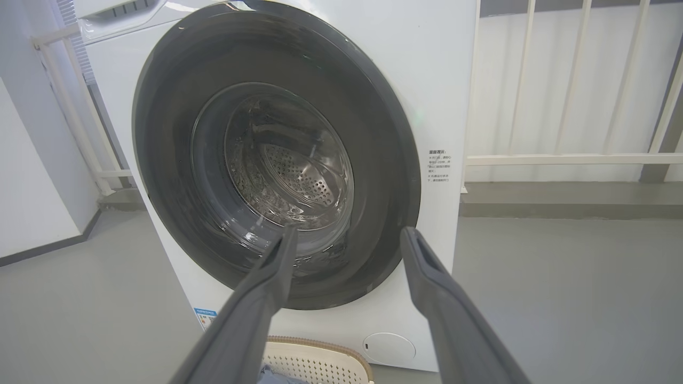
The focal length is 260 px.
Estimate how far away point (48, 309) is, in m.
0.891
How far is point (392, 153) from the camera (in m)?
0.321
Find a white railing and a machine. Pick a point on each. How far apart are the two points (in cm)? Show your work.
White railing: pixel (84, 137), depth ≈ 155.2 cm
Machine: pixel (352, 140), depth ≈ 34.6 cm
Difference in the image plane ≈ 161.5 cm
Depth difference = 155.2 − 34.6 = 120.6 cm
Straight-line distance = √(difference in the image plane² + depth difference²) = √(161.5² + 120.6²) = 201.6 cm
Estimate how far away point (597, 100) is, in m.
1.023
